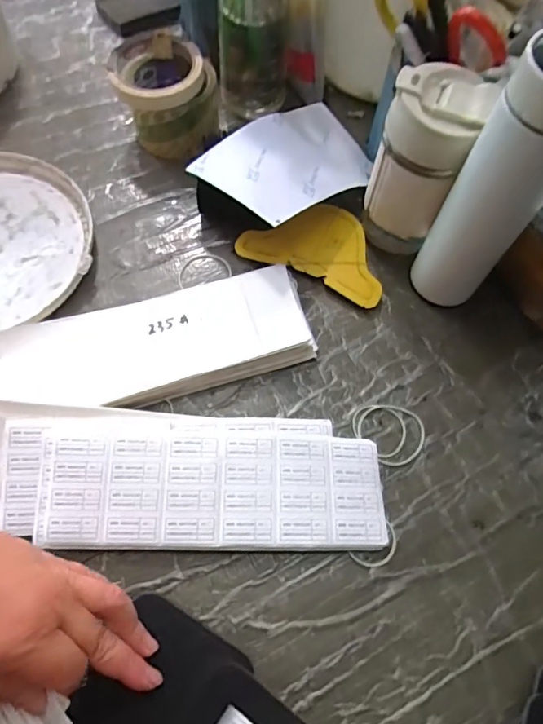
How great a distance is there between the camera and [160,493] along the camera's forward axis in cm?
37.4

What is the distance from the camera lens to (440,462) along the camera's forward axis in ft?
1.358

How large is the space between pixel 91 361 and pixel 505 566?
0.366 metres

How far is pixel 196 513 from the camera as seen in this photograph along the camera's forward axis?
1.219 ft

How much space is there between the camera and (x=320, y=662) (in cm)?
35.1

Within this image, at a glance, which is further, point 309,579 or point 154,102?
point 154,102

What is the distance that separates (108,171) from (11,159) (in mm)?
94

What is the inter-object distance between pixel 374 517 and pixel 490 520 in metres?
0.095

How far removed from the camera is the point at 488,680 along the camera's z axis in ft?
1.146

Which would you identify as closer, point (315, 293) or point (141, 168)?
point (315, 293)

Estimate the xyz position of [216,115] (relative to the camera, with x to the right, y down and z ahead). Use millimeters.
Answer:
(-64, -285, 572)

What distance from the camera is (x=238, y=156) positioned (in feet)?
1.527

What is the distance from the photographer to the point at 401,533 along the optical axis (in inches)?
15.33

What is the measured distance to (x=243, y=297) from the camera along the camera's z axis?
1.455 feet

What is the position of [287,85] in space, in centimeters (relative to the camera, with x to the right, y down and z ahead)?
(1.8, -31.9, 57.1)

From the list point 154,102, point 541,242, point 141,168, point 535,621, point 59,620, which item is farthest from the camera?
point 141,168

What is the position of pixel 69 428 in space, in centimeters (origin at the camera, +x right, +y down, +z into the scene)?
(-15.7, 5.2, 38.6)

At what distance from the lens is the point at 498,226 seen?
0.385 meters

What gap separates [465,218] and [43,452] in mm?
377

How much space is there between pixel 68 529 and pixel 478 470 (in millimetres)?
326

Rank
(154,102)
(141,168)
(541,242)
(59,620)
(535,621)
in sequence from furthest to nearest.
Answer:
(141,168)
(154,102)
(541,242)
(535,621)
(59,620)

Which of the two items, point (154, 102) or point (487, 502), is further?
point (154, 102)

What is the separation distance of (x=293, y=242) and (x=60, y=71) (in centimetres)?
36.6
